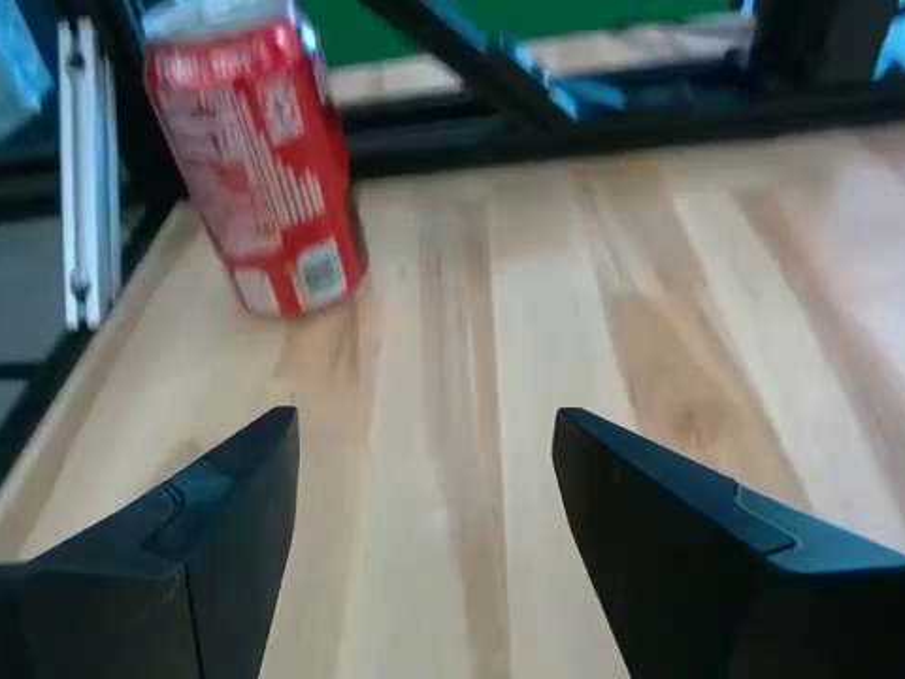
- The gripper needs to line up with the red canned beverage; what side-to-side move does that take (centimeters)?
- 5.6 cm to the left
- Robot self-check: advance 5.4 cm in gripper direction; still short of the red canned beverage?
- yep
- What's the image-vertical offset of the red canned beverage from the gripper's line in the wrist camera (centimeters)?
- 3.8 cm up
